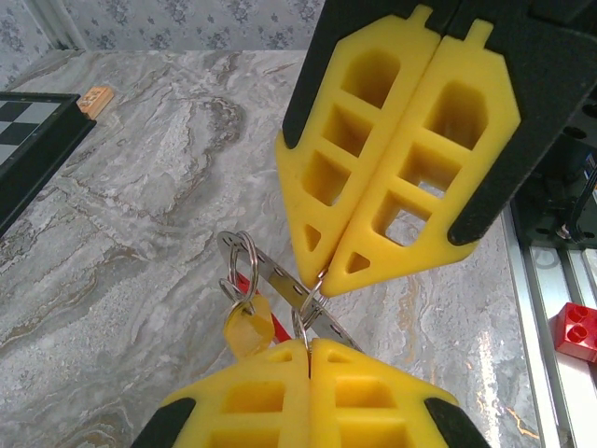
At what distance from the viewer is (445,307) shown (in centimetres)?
29.1

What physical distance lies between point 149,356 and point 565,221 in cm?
36.8

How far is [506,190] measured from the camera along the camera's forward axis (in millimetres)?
67

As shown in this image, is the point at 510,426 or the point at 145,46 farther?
the point at 145,46

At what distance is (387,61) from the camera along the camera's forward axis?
7.5 cm

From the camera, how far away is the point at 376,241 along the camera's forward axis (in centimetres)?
8.1

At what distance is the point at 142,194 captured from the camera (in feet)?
1.311

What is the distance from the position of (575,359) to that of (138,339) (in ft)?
1.087

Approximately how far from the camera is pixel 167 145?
1.471ft

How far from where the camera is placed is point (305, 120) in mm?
83

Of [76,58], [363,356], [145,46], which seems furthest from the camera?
[145,46]

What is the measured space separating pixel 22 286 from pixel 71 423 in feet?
0.491

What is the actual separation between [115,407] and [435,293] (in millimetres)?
260

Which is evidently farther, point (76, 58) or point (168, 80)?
point (76, 58)

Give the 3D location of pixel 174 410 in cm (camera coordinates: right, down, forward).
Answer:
(-2.2, 3.1, 6.1)

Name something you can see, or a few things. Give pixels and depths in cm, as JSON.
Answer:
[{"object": "pale tan key", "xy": [247, 329], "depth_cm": 14.4}]

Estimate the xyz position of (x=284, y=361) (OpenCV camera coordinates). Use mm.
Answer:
(-4, 30, 80)

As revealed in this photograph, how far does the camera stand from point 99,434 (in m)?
0.255
